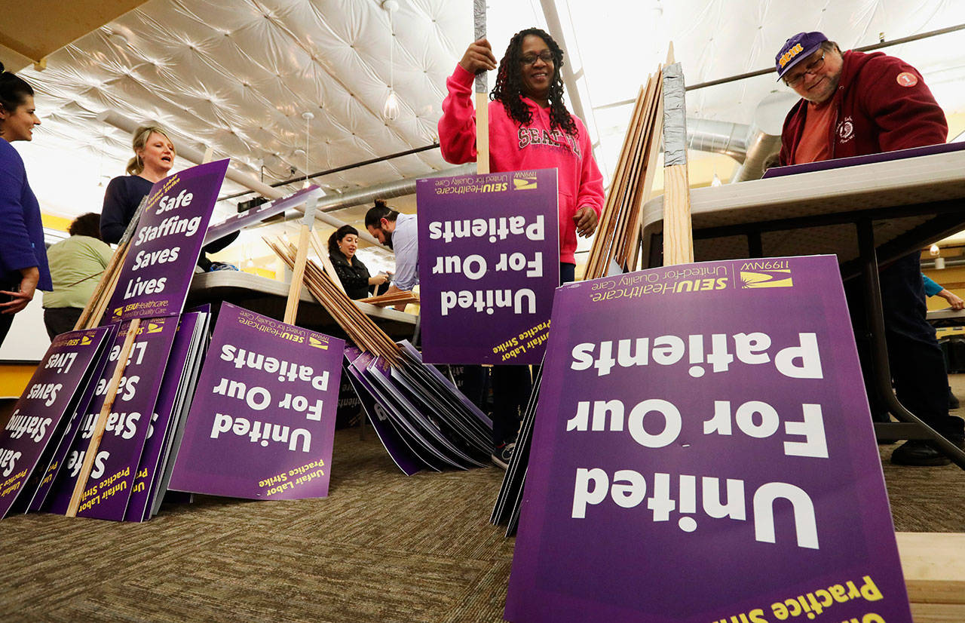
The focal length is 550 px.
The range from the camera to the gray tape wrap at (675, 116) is 1.30 m.
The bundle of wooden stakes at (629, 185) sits 1.47 m from the camera.
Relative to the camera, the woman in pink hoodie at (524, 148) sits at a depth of 2.20 m.
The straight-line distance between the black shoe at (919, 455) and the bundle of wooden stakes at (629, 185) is 1.74 m.
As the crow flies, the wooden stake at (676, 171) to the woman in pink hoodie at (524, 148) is 1.07 m.
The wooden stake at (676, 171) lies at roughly 1.22 m from the camera.
